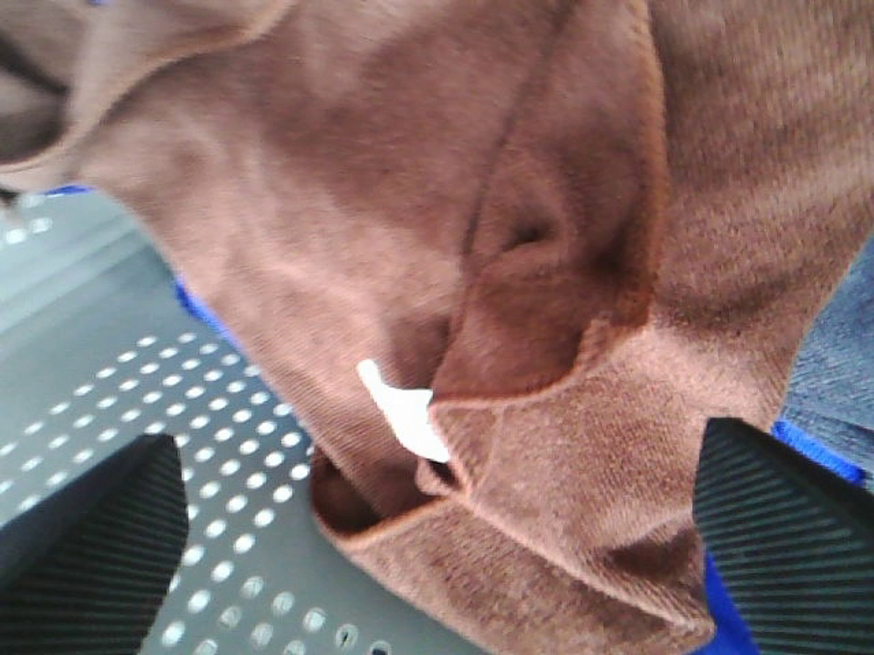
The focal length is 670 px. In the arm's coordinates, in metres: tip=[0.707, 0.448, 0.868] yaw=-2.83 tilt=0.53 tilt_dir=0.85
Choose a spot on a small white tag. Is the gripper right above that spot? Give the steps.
Small white tag: at (403, 410)
Going straight down, the gripper lands at: (485, 391)
Error right in the picture ≈ -0.025 m
Error up in the picture ≈ -0.025 m
Picture right, in the arm's axes = (cos(yaw), sin(yaw)) = (cos(-2.83), sin(-2.83)) = (-0.952, -0.307)
Picture up, in the arm's axes = (-sin(yaw), cos(yaw)) = (0.307, -0.952)
Move = error right · picture right + error up · picture up = -0.025 · (-0.952, -0.307) + (-0.025) · (0.307, -0.952) = (0.016, 0.031) m
Goal = tip + move = (0.707, 0.448) + (0.016, 0.031) = (0.723, 0.479) m
Length of the move = √(0.016² + 0.031²) = 0.035 m
Lined up (within 0.02 m)? 0.035 ≥ 0.02, so no
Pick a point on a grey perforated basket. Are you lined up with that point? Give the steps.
Grey perforated basket: at (242, 468)
Going straight down, the gripper lands at: (485, 391)
Error right in the picture ≈ -0.088 m
Error up in the picture ≈ -0.085 m
Picture right, in the arm's axes = (cos(yaw), sin(yaw)) = (cos(-2.83), sin(-2.83)) = (-0.952, -0.307)
Picture up, in the arm's axes = (-sin(yaw), cos(yaw)) = (0.307, -0.952)
Move = error right · picture right + error up · picture up = -0.088 · (-0.952, -0.307) + (-0.085) · (0.307, -0.952) = (0.058, 0.108) m
Goal = tip + move = (0.707, 0.448) + (0.058, 0.108) = (0.765, 0.556) m
Length of the move = √(0.058² + 0.108²) = 0.123 m
Lined up (within 0.02 m)? 0.123 ≥ 0.02, so no
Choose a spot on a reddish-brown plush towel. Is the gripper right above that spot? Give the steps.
Reddish-brown plush towel: at (451, 246)
Going straight down, the gripper lands at: (485, 391)
Error right in the picture ≈ -0.024 m
Error up in the picture ≈ 0.010 m
Picture right, in the arm's axes = (cos(yaw), sin(yaw)) = (cos(-2.83), sin(-2.83)) = (-0.952, -0.307)
Picture up, in the arm's axes = (-sin(yaw), cos(yaw)) = (0.307, -0.952)
Move = error right · picture right + error up · picture up = -0.024 · (-0.952, -0.307) + 0.010 · (0.307, -0.952) = (0.026, -0.002) m
Goal = tip + move = (0.707, 0.448) + (0.026, -0.002) = (0.733, 0.446) m
Length of the move = √(0.026² + (-0.002)²) = 0.026 m
Lined up (within 0.02 m)? 0.026 ≥ 0.02, so no
